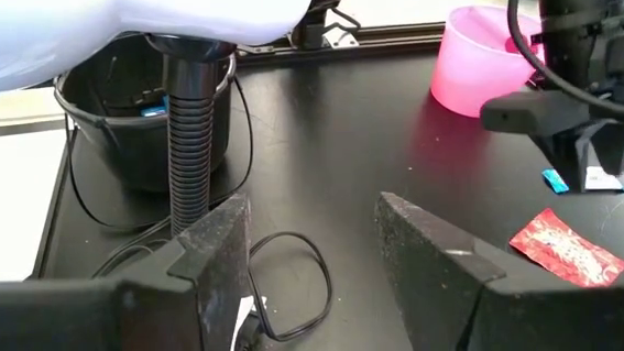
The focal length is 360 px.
### whats the distance to the red packet from the gripper fingers
Report lengths in cm.
41.0 centimeters

